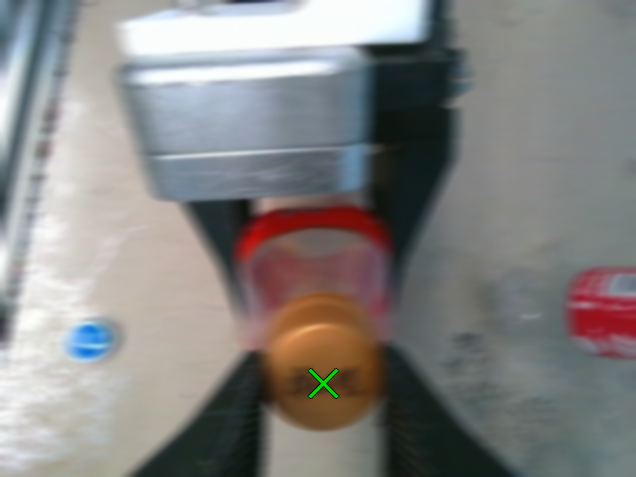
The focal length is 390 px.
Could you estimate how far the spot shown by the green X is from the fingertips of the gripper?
approx. 0.8 cm
